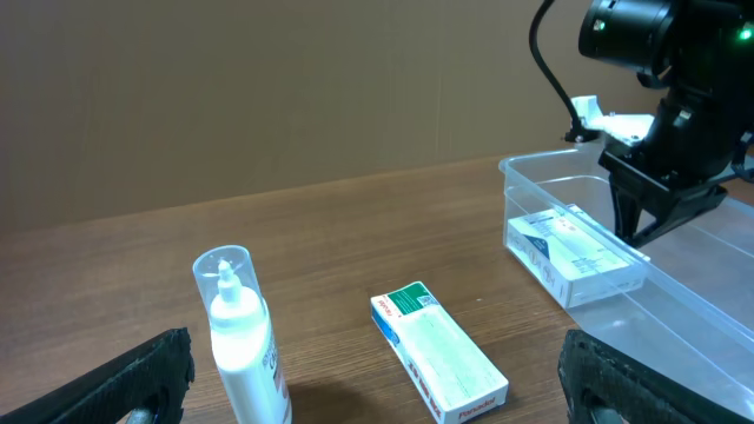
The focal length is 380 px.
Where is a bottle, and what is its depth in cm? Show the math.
Pixel: (244, 349)
Endpoints: (212, 345), (271, 330)
Apparent span = √((271 - 212)² + (345 - 330)²) = 61 px
True span ≈ 3.1 cm
Depth = focal length · true span / apparent span = 380 · 3.1 / 61 = 19.3 cm
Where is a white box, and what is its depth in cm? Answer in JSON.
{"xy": [567, 253], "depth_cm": 33.7}
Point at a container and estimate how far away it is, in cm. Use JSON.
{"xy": [676, 323], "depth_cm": 23.0}
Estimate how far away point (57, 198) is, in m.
0.540
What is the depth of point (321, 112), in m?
0.579
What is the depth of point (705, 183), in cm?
26.9
